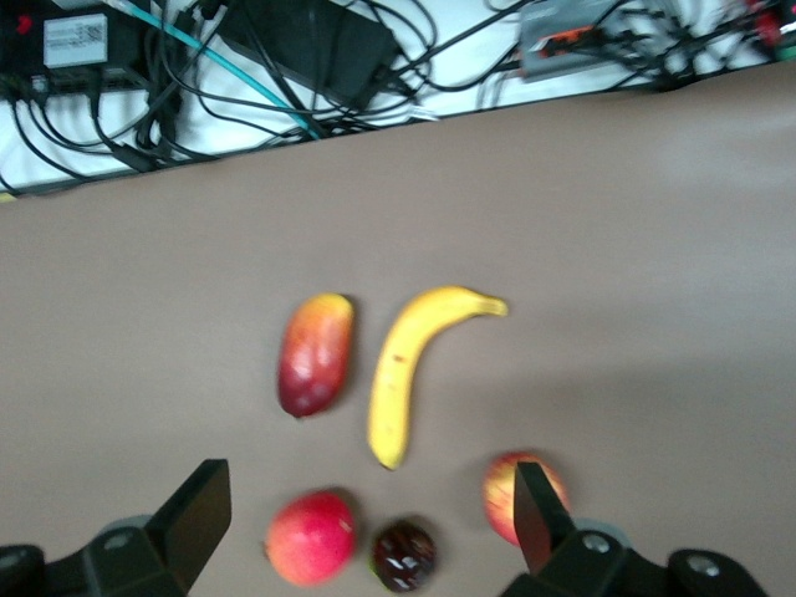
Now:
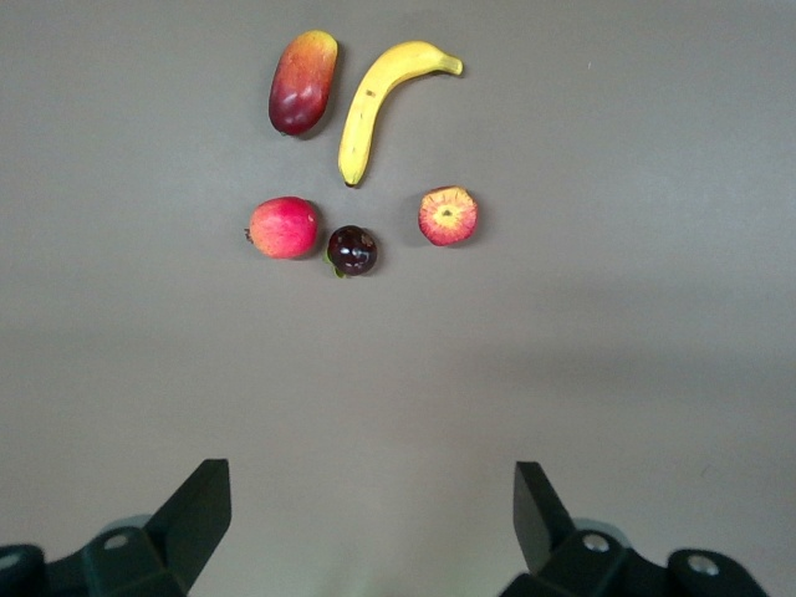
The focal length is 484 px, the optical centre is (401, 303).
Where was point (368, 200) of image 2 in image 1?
[414, 479]
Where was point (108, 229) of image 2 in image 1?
hidden
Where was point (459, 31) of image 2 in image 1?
[492, 264]
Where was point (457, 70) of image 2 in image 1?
[499, 311]
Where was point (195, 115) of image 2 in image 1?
[193, 399]
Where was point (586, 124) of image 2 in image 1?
[673, 349]
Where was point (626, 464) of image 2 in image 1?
out of view
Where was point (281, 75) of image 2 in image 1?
[289, 355]
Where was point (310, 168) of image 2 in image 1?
[335, 446]
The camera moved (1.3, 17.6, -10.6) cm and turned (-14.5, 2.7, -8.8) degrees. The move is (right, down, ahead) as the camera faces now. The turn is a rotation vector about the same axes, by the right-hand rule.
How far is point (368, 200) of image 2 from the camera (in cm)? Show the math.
Same point in image 1: (414, 479)
Lens distortion: small
Corrected for the turn = (414, 479) rotated by (14.5, -2.7, 8.8) degrees = (375, 348)
Parallax in y = 348 - 200 = 148 px
Pixels from centre = 348 - 303 = 45 px
Depth = (focal length * move down - pixels from centre * move ahead) / parallax = (484 * 17.6 - 45 * (-10.6)) / 148 = (8518.4 - (-477)) / 148 = 8995.4 / 148 = 60.8 cm
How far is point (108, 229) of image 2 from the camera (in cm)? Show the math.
Same point in image 1: hidden, so can't triangulate
Estimated depth ~ 64.2 cm
